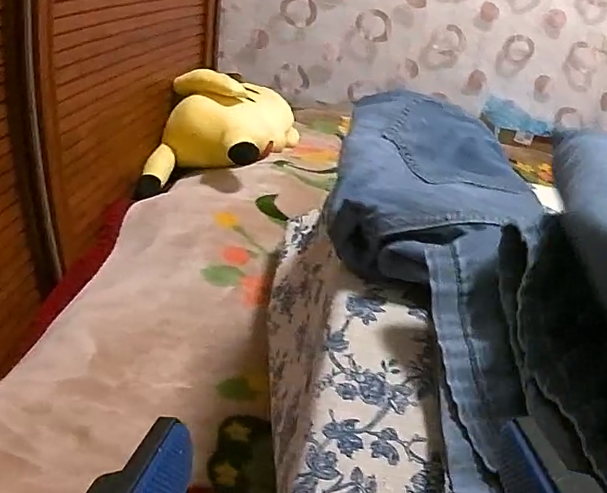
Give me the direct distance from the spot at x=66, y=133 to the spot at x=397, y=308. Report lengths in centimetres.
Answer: approx. 59.6 cm
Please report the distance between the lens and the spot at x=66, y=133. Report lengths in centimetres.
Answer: approx. 67.9 cm
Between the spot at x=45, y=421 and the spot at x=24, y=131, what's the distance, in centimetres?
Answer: approx. 38.7 cm
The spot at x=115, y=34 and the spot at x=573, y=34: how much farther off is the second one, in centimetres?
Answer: approx. 105.3 cm
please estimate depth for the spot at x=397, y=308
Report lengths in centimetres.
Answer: approx. 29.7 cm
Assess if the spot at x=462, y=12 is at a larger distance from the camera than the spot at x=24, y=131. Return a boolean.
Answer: true
